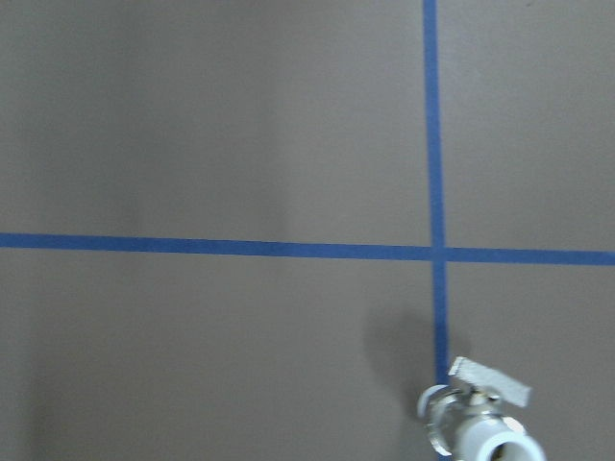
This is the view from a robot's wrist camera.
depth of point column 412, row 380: 31 cm.
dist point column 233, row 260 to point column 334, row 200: 8 cm.
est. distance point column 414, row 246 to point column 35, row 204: 27 cm.
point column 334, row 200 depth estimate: 32 cm.
